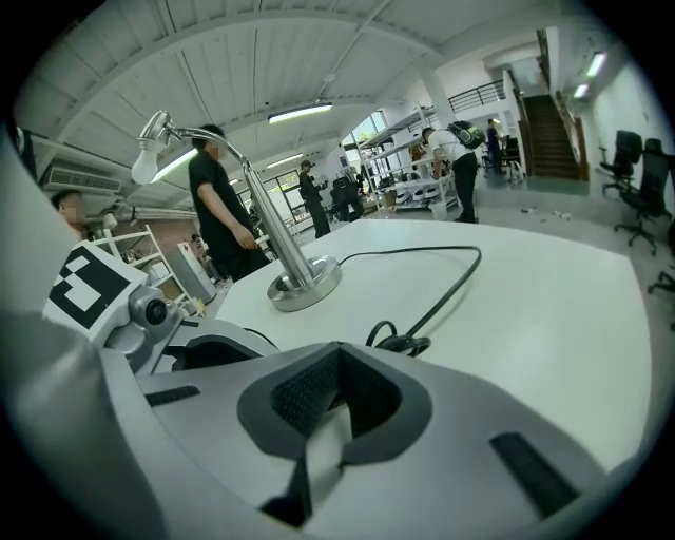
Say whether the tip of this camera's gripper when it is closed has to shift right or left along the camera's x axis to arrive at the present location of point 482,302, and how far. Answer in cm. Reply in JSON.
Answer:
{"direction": "right", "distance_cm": 15.8}

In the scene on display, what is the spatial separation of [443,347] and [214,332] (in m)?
0.193

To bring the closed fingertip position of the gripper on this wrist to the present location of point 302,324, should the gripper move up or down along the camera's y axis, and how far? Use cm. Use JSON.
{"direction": "down", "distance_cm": 3.0}

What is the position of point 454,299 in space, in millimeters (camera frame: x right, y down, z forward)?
(128, 37, 153)

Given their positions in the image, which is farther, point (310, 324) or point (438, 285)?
point (310, 324)

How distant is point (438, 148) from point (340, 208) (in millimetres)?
1905

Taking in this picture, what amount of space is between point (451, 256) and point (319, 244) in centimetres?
43.6

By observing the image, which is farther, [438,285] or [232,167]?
[232,167]

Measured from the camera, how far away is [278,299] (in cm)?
25.0

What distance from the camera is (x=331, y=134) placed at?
407.7 cm

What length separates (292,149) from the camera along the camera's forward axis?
13.094 feet

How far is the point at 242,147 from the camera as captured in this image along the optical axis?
112.79 inches

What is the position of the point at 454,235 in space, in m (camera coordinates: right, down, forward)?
(0.222, -0.059, 0.265)

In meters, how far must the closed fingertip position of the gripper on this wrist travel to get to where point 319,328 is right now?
0.096

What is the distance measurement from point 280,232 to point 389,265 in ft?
0.634

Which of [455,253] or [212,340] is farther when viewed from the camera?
[455,253]

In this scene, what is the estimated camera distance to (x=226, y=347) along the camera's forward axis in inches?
4.12

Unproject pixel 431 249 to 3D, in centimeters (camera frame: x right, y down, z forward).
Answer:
(16.0, -2.9, 25.1)

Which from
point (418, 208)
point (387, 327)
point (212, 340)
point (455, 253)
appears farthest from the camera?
point (418, 208)

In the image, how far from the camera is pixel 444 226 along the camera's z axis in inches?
12.38

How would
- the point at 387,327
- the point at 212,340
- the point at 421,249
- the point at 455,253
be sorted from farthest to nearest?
the point at 421,249 → the point at 455,253 → the point at 387,327 → the point at 212,340

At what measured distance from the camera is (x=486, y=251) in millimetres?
189

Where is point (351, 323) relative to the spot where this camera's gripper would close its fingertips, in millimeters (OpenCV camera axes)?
(22, 16, 79)

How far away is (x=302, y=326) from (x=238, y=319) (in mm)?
182

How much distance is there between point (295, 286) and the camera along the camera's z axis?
0.915 feet

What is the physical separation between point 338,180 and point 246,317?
2.925m

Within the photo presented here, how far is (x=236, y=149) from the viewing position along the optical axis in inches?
111.54
